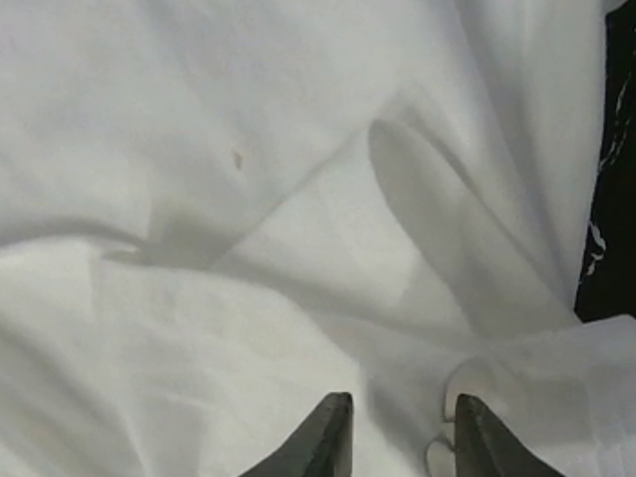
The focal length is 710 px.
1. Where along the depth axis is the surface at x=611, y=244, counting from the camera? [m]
approximately 0.154 meters
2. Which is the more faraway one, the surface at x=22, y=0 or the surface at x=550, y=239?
the surface at x=22, y=0
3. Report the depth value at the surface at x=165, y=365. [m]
approximately 0.211 meters
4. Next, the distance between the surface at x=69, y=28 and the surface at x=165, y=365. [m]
approximately 0.099 meters
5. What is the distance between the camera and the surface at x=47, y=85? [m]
approximately 0.227 meters
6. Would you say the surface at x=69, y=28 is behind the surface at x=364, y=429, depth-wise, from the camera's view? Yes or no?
yes
